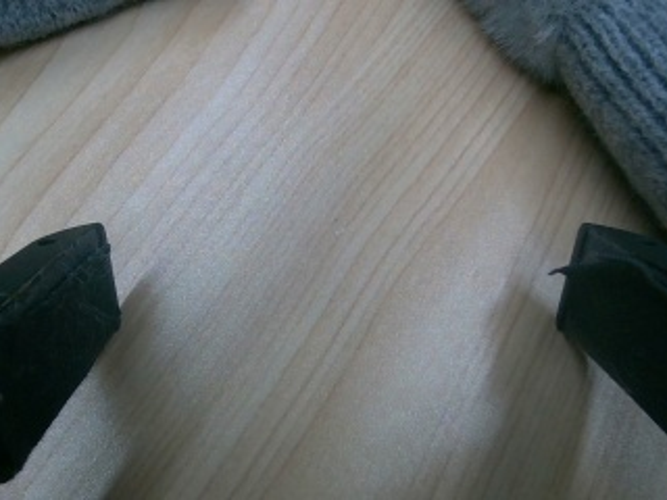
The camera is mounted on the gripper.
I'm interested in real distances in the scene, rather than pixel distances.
Input: What's the spatial distance between the spot at (69,65) and the spot at (524,434)? Round it.
Output: 14 centimetres
Input: Tell me: the spot at (69,65) or the spot at (524,434), which is nearer the camera?
Output: the spot at (524,434)
Input: Which one's nearer, the spot at (284,338) or the spot at (665,390)?
Output: the spot at (665,390)
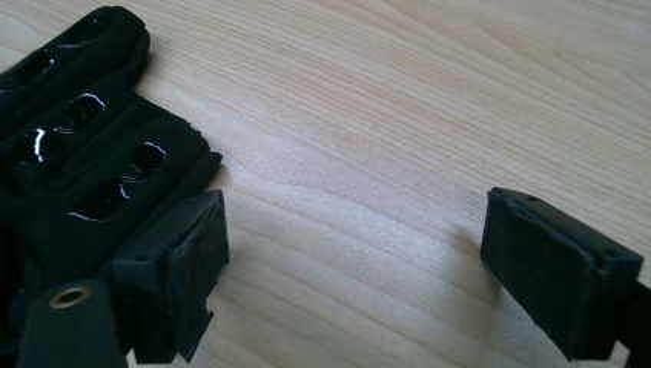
Input: What's the spatial distance between the spot at (512,17) and the spot at (545,163)? Round it.
Output: 8 centimetres
Input: Tell me: the spot at (490,336) or the spot at (223,23), which is nearer the camera?
Output: the spot at (490,336)
Input: Which one's nearer, the spot at (536,37) or the spot at (212,305)?
Output: the spot at (212,305)
